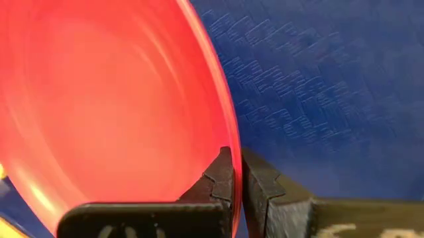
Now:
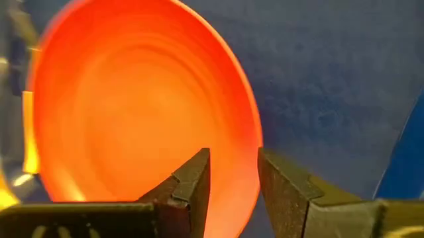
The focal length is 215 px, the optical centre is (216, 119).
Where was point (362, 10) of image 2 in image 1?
out of view
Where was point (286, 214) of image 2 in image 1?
on the gripper
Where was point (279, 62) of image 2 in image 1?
[278, 59]
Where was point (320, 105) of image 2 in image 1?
[330, 120]
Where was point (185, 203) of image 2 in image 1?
on the gripper
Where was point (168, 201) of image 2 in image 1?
on the gripper
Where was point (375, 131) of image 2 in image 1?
[404, 158]
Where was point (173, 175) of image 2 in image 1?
on the gripper
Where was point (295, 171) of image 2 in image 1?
on the gripper
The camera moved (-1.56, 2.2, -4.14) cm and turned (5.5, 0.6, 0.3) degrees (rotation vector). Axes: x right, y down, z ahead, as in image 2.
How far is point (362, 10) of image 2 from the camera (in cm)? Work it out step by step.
Match in image 1: out of view, so can't triangulate
Depth by eye: about 14.2 cm
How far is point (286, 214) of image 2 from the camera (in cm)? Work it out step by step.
Match in image 1: it moves with the camera, so can't triangulate
Depth by eye: about 7.3 cm
